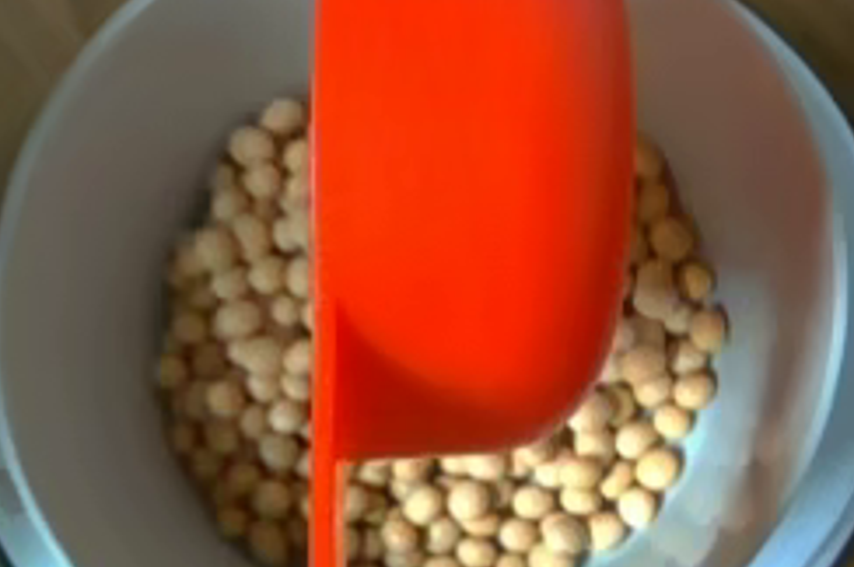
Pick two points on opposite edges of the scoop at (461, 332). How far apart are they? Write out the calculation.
Physical size ≈ 2.6 cm
Edges: (318, 332), (612, 334)
Apparent size = √((612 − 318)² + (334 − 332)²) = 294 px
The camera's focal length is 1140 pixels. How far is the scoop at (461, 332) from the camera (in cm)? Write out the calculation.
Depth = focal length × physical size / apparent size = 1140 × 2.6 / 294 = 10.1 cm
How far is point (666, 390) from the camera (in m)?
0.178
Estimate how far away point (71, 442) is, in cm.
17.4
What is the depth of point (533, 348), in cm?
9.7
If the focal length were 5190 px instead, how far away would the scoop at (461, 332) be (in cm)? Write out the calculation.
Depth = focal length × physical size / apparent size = 5190 × 2.6 / 294 = 45.9 cm
